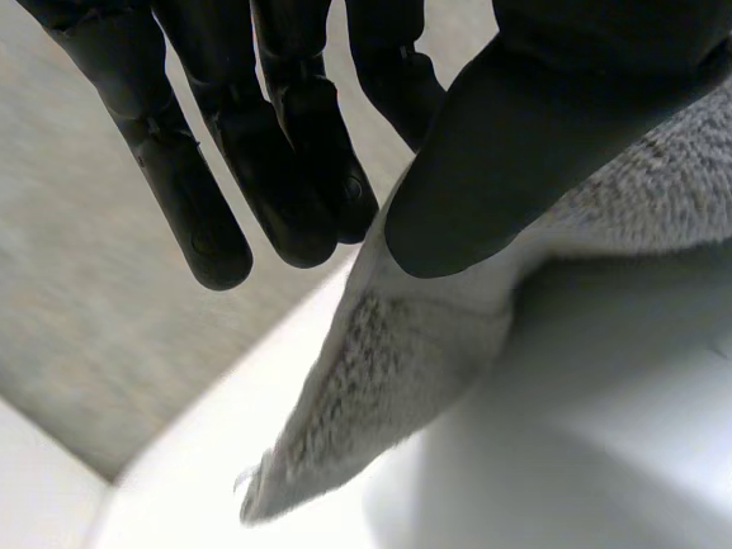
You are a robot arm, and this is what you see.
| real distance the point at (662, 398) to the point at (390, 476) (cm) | 12.9 |
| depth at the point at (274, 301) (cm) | 65.5 |
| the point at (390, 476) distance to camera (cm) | 24.5 |
